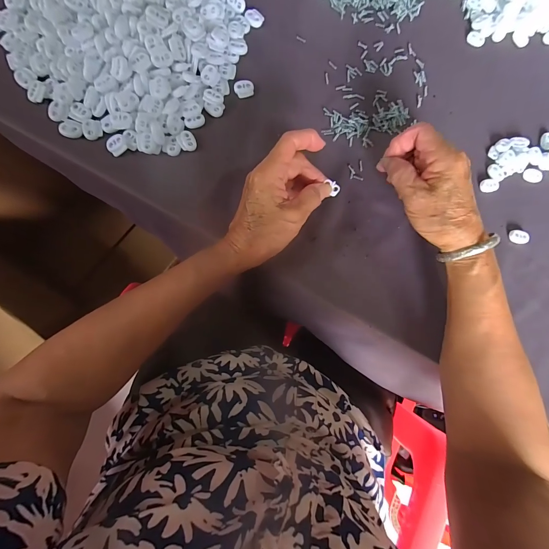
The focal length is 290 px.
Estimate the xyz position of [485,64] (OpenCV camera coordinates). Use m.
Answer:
(0.275, -0.274, 0.379)

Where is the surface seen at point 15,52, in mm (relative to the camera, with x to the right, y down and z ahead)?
(-277, -238, 311)

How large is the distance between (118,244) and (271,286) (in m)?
0.655

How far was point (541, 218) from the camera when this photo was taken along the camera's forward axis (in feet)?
1.164

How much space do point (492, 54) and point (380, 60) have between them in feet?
0.519

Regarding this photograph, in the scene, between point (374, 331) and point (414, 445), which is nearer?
point (374, 331)

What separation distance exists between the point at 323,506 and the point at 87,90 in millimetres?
444

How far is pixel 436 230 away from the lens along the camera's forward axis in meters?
0.274

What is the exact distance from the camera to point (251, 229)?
25.9cm

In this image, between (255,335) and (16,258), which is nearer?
(255,335)

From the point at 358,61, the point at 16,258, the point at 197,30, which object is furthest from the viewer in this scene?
the point at 16,258

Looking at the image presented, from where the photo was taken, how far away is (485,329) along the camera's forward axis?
26.9 cm

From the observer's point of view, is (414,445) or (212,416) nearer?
(212,416)

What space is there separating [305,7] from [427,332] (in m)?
0.416

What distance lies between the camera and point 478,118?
0.367 metres

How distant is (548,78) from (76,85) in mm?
586

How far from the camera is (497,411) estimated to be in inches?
10.29

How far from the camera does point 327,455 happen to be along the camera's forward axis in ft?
0.896

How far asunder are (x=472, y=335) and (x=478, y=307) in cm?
2.7

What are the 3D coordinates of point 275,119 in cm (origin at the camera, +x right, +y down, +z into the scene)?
(0.1, -18.0, 33.8)

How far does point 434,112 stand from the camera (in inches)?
14.12

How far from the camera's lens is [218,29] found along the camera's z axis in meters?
0.322

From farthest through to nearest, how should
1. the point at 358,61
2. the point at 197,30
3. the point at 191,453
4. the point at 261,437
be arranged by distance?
the point at 358,61, the point at 197,30, the point at 261,437, the point at 191,453
